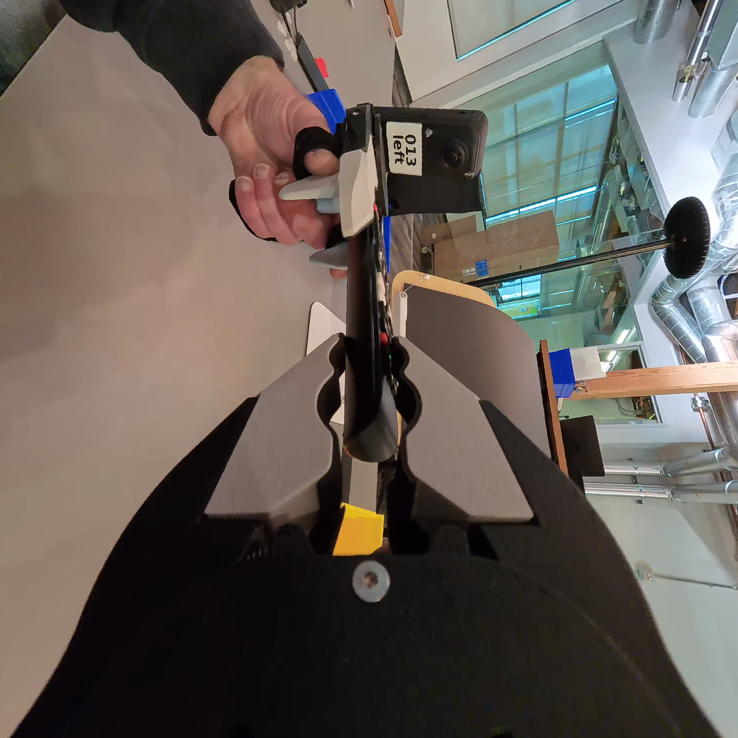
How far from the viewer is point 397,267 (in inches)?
133.23

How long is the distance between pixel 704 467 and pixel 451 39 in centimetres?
560.8

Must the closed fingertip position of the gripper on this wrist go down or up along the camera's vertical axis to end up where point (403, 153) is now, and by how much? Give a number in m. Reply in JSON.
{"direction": "up", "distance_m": 0.166}

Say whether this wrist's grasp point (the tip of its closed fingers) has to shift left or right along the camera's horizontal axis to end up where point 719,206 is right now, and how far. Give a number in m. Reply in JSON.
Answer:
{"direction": "right", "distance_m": 2.804}

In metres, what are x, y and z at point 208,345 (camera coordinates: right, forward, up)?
(-0.201, 0.387, 0.030)

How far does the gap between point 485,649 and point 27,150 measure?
42.6 centimetres

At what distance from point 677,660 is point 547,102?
6.75 meters

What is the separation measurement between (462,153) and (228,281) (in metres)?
0.33

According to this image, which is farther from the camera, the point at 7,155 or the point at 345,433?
the point at 7,155

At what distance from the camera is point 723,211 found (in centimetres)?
241.0

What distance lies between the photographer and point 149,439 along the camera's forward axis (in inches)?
12.39

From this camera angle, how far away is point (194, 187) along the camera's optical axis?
15.53 inches

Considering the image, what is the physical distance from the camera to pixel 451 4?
146.62 inches

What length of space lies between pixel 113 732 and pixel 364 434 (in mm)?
94

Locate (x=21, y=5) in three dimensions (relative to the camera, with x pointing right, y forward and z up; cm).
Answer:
(-31.0, 27.6, 32.4)

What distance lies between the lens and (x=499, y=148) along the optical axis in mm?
4885

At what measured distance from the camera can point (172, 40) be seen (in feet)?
0.69

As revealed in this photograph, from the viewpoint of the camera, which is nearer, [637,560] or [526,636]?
[526,636]

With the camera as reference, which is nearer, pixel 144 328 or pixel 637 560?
pixel 144 328

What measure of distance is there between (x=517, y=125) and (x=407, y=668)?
20.385 ft

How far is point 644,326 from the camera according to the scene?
3618 millimetres

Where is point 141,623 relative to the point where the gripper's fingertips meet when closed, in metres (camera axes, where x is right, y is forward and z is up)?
(-0.036, -0.105, -0.054)

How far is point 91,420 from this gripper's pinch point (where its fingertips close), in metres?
0.28

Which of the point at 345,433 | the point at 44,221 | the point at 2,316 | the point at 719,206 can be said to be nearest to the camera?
the point at 345,433

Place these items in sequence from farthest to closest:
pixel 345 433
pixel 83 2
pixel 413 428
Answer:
pixel 83 2 → pixel 345 433 → pixel 413 428

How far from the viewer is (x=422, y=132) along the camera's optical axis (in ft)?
0.80

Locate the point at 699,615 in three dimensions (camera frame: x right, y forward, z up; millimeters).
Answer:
(3344, 3135, -2492)
